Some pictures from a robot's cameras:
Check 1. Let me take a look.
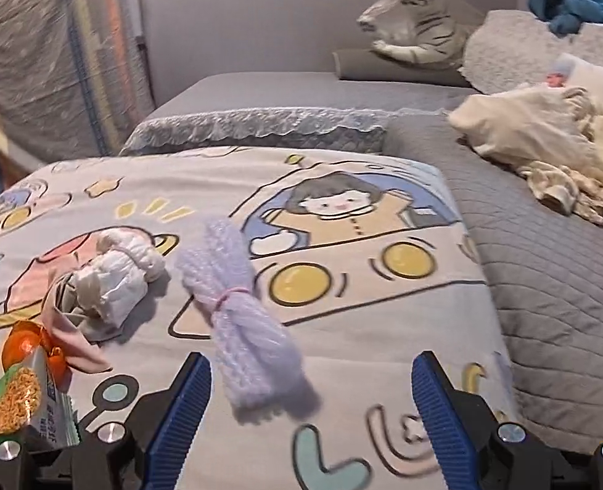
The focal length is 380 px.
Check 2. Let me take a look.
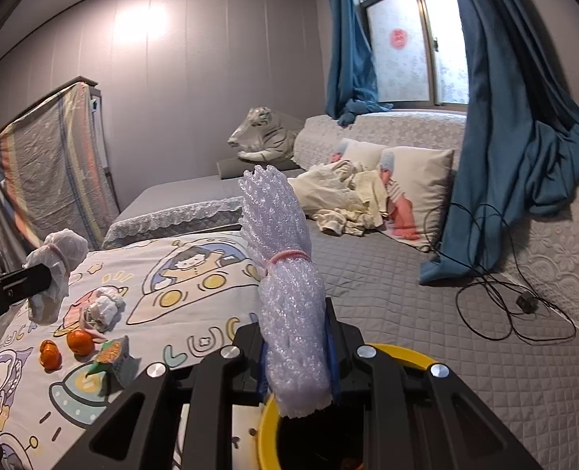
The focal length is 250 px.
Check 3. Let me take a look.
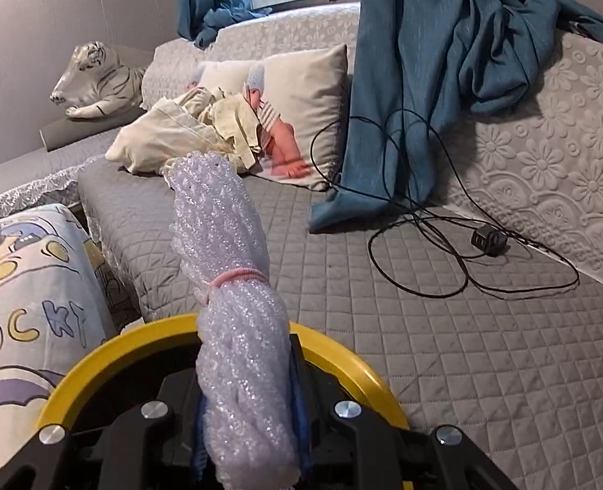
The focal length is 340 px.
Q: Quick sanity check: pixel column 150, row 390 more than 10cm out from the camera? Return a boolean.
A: true
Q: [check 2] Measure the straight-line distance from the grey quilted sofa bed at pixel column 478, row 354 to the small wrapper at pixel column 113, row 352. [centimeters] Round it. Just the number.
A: 63
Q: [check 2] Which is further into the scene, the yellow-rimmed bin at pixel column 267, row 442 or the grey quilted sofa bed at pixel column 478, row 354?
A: grey quilted sofa bed
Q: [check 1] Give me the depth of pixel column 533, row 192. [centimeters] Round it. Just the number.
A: 68
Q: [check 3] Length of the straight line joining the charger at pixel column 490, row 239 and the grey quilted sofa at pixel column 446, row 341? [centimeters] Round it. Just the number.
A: 27
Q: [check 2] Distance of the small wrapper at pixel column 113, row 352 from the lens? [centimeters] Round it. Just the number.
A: 23
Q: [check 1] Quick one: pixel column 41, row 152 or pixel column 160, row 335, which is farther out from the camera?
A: pixel column 41, row 152
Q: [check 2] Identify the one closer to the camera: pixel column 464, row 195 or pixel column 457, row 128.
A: pixel column 464, row 195
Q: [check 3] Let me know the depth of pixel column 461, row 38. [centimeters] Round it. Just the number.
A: 58
